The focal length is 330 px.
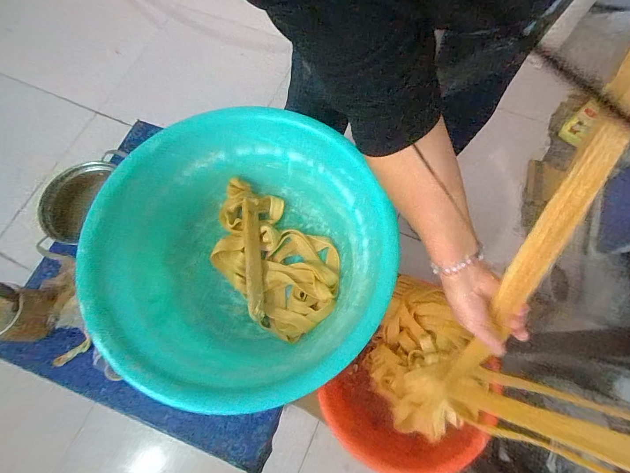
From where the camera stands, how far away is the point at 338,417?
785 millimetres

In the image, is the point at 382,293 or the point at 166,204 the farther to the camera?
the point at 166,204

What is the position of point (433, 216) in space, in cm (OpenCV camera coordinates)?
(13.9, -2.3, 38.9)

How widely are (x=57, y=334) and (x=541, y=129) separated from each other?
4.759 ft

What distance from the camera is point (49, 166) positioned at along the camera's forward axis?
1.23 m

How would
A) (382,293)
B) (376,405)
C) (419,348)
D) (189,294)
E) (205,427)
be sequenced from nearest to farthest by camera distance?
1. (382,293)
2. (205,427)
3. (189,294)
4. (419,348)
5. (376,405)

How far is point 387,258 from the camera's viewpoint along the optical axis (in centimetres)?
43.6

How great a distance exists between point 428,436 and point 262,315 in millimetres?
529

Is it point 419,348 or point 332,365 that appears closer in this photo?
point 332,365

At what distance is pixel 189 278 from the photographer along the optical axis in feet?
1.91

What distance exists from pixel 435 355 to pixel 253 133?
1.918 ft

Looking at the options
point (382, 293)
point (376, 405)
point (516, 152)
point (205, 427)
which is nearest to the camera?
point (382, 293)

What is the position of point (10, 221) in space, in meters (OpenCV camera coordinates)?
(-1.004, -0.050, 1.088)

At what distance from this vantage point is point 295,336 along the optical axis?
0.54 metres

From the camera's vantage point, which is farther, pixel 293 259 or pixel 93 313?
pixel 293 259

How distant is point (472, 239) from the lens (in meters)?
0.41

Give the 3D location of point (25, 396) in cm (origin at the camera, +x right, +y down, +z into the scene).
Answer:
(-78.2, 43.2, 89.2)

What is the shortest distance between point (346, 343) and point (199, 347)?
24.0 cm

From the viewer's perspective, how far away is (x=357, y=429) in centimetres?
78.0

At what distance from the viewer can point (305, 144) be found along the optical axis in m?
0.53

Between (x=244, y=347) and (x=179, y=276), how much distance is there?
0.551 feet

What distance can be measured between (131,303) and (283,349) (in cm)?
23.6

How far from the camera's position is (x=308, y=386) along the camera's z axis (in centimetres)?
38.1
